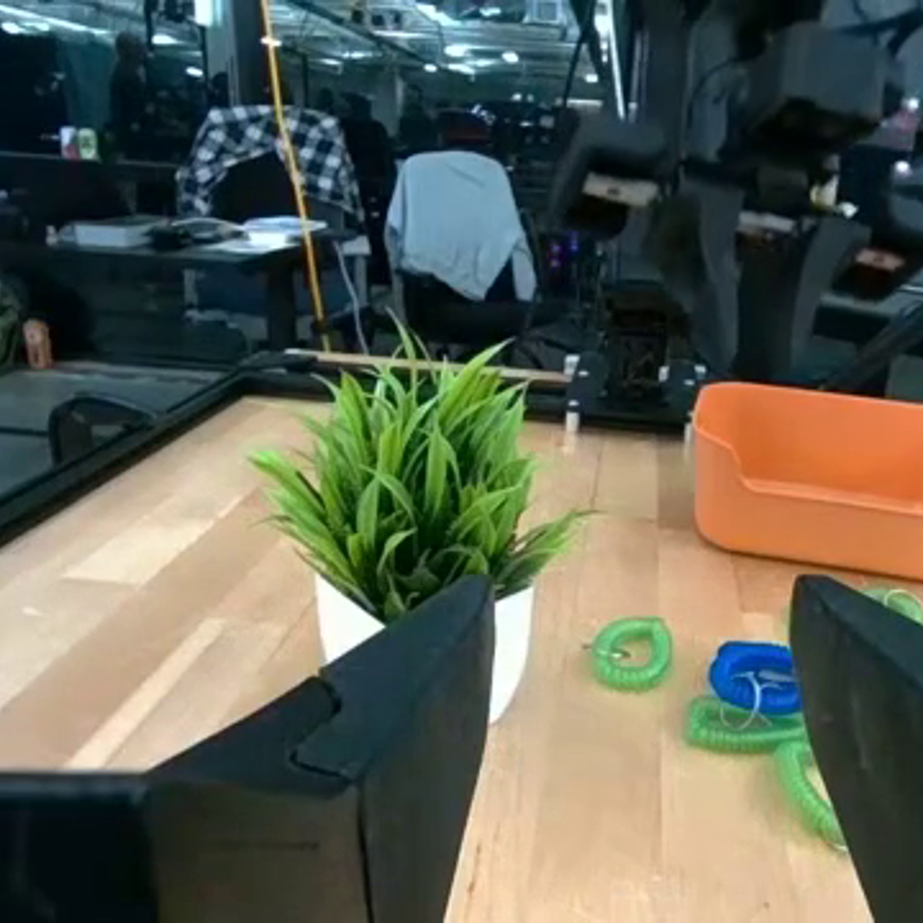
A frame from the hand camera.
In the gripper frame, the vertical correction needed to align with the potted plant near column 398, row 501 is 2.1 in down.
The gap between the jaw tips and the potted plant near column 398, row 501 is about 7.7 in.
